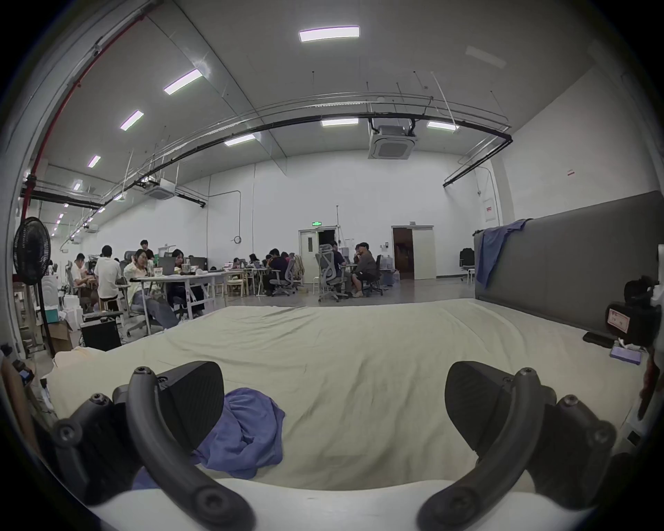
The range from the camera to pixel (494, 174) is 535.4 cm.
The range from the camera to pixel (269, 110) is 421.8 cm.
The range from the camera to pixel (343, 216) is 729.1 cm.
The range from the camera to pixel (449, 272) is 690.5 cm.
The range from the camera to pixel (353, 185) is 723.2 cm.
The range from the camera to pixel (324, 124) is 524.8 cm.
